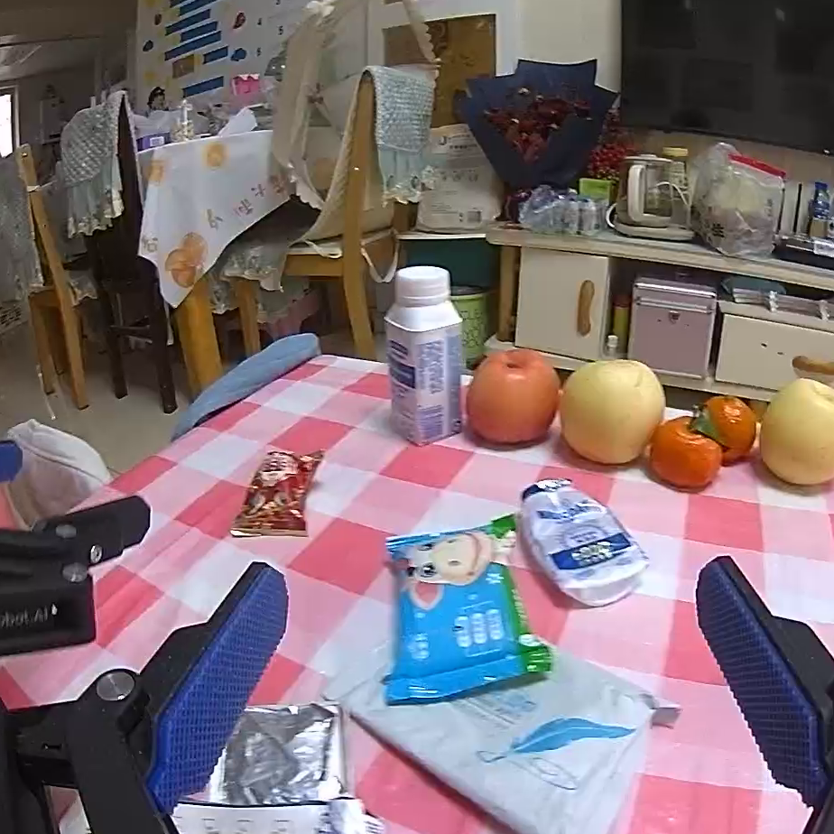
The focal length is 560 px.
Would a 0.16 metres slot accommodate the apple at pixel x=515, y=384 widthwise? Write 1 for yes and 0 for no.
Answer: 1
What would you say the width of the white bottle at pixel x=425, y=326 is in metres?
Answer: 0.058 metres.
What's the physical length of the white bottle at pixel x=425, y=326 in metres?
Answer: 0.139 metres.
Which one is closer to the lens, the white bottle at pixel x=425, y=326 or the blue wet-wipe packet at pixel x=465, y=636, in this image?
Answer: The blue wet-wipe packet.
